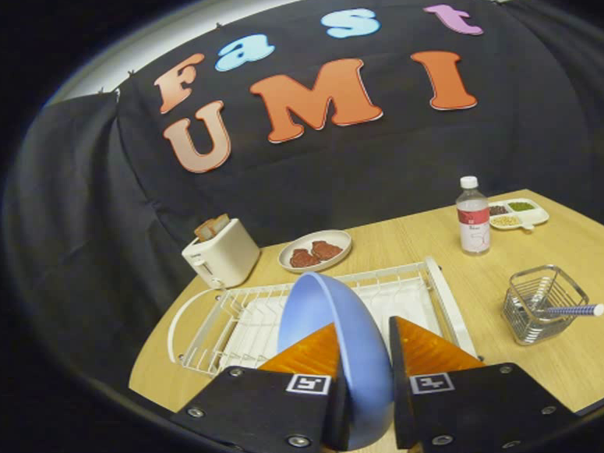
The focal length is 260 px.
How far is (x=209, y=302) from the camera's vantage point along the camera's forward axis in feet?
2.044

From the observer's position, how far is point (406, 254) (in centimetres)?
51.4

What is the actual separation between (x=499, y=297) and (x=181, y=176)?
102.0 centimetres

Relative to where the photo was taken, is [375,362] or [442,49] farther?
[442,49]

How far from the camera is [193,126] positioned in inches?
30.66

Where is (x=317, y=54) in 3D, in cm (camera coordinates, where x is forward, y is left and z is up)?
(58.9, -0.6, 57.3)

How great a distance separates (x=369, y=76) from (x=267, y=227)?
2.097ft

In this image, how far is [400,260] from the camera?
0.500 m

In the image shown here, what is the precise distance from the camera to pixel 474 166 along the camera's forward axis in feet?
2.021

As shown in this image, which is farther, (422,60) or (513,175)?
(513,175)

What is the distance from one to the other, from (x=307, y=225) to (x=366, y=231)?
0.216 m

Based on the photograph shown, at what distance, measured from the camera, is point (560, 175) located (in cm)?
50.3

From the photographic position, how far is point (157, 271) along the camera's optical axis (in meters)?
0.951

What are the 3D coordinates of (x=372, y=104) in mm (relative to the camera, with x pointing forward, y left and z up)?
(622, -179, 395)

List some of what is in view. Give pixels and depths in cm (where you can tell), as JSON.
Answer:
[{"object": "snack tray", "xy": [520, 214], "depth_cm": 43.0}, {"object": "bottle", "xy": [473, 215], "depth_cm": 36.7}, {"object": "toaster", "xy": [221, 251], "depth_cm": 60.8}, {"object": "meat dish", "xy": [315, 249], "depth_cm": 66.4}, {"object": "plate", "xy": [362, 341], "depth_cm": 10.4}, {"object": "basket", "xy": [544, 306]}]

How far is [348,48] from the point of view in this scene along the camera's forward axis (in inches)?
22.00

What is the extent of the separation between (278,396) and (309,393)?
1.0 centimetres

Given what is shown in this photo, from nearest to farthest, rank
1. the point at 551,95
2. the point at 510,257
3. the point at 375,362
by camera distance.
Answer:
the point at 375,362 → the point at 510,257 → the point at 551,95
